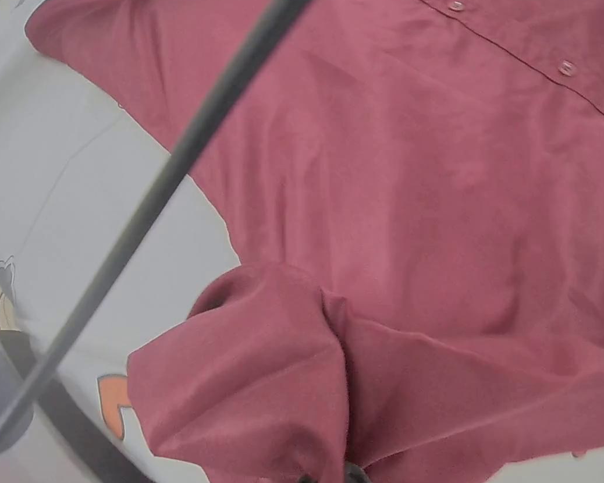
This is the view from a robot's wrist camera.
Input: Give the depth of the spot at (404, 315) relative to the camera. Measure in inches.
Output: 4.5 inches
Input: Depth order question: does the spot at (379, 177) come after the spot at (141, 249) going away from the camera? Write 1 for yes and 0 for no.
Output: 0
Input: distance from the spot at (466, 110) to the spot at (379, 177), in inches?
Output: 2.6 inches
